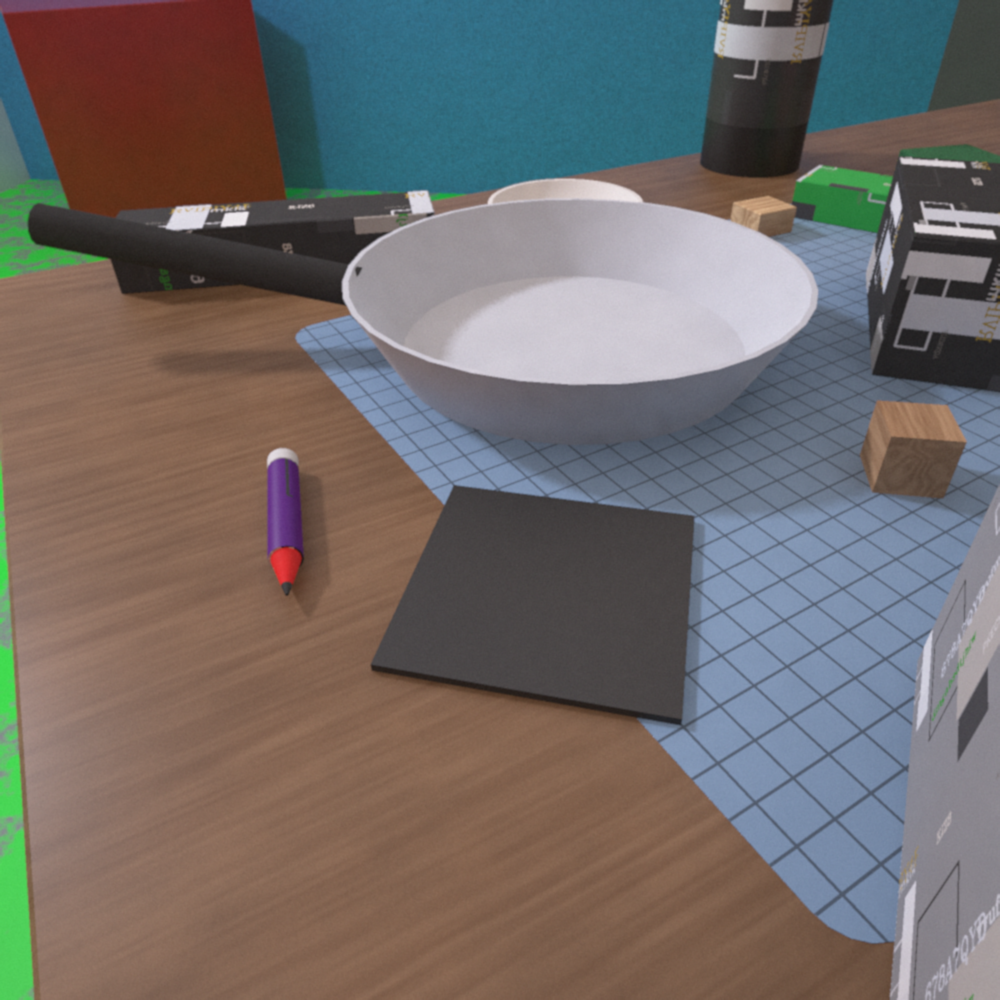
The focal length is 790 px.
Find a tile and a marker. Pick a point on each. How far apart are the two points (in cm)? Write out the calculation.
Tile: pixel (550, 603), depth ≈ 27.7 cm
Marker: pixel (284, 516), depth ≈ 30.3 cm
Gap across the image ≈ 10.5 cm
Depth gap = 30.3 - 27.7 = 2.6 cm
Straight-line distance = sqrt(gap across the image^2 + depth gap^2) = sqrt(10.5^2 + 2.6^2) = 10.8 cm
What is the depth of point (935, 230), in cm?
36.6
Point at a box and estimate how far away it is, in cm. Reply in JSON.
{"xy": [842, 197], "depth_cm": 57.2}
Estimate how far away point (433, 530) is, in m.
0.309
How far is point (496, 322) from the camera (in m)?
0.455
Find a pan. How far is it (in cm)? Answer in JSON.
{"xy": [528, 307], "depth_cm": 47.1}
